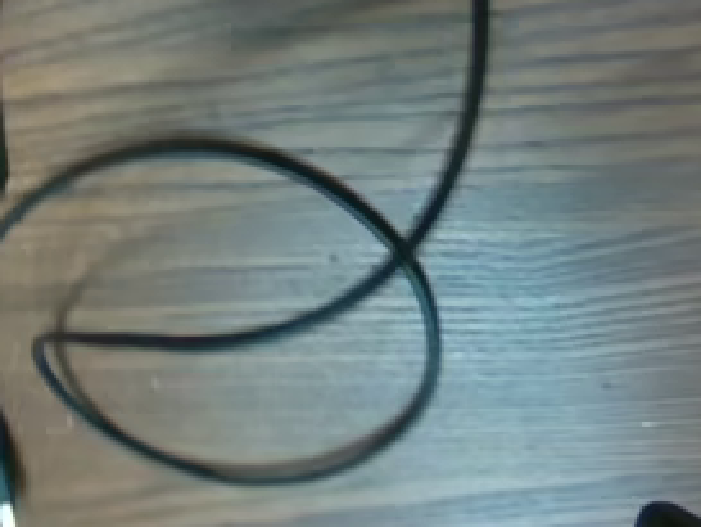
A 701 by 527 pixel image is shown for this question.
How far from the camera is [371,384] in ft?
0.913

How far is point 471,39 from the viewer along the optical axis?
216mm

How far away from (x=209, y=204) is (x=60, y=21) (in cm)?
6.8

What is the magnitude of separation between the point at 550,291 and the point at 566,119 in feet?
0.175

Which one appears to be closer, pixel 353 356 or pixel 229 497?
pixel 353 356

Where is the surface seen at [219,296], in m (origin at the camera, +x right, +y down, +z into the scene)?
(-0.043, 0.011, 0.265)

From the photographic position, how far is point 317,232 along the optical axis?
25.0 centimetres

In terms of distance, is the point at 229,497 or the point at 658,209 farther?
the point at 229,497

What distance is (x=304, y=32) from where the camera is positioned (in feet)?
0.718

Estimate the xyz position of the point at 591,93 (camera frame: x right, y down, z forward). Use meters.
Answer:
(0.060, -0.043, 0.222)

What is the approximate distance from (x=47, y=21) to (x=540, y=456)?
20.6 centimetres

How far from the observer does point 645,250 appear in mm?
244

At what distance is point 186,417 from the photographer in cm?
29.5

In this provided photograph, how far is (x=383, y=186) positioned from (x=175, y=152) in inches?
2.41

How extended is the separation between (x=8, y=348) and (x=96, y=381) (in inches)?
1.34

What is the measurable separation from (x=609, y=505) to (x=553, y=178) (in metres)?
0.123

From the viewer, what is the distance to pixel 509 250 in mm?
247

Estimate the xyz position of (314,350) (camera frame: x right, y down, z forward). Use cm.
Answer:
(-1.3, 2.8, 27.3)

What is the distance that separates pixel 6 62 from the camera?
23.0cm

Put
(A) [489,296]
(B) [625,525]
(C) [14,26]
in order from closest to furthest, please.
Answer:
(C) [14,26] → (A) [489,296] → (B) [625,525]

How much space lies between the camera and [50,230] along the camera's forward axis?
0.258 meters

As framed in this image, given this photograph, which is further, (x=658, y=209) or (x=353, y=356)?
(x=353, y=356)

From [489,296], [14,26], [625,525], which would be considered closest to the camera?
[14,26]
